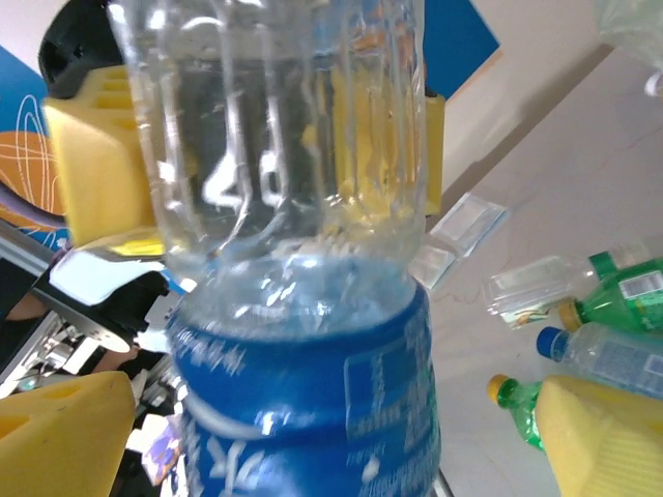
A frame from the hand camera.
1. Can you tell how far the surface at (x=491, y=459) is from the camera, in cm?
41.4 cm
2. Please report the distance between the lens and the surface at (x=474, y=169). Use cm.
76.2 cm
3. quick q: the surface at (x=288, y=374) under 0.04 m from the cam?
no
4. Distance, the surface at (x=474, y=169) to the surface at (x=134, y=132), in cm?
76.0 cm
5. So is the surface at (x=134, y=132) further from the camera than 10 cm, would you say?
no
